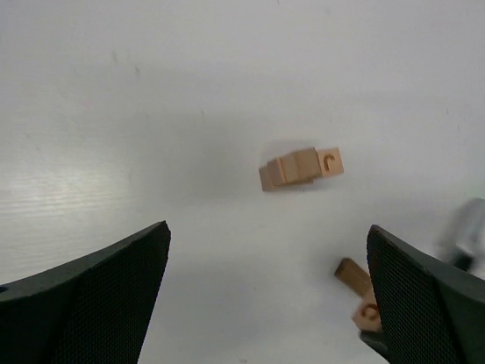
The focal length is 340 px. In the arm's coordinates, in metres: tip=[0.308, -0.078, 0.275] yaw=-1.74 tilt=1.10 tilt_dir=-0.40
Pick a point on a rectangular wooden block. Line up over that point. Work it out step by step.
Rectangular wooden block: pixel (330, 158)
Where the gripper would land: (177, 238)
Gap right in the image: about 0.147 m
Gap up in the image: about 0.091 m
Image right, in the arm's axes = (cos(yaw), sin(yaw)) = (cos(-1.74), sin(-1.74)) = (-0.168, -0.986)
Image up, in the arm's axes = (-sin(yaw), cos(yaw)) = (0.986, -0.168)
Move = gap right * image right + gap up * image up = 0.147 * (-0.168, -0.986) + 0.091 * (0.986, -0.168) = (0.065, -0.160) m
Target = tip + move = (0.308, -0.078) + (0.065, -0.160) = (0.373, -0.238) m
Length of the move = sqrt(0.065^2 + (-0.160)^2) = 0.173 m
Lined up before the move (within 0.02 m)? 0.173 >= 0.02, so no
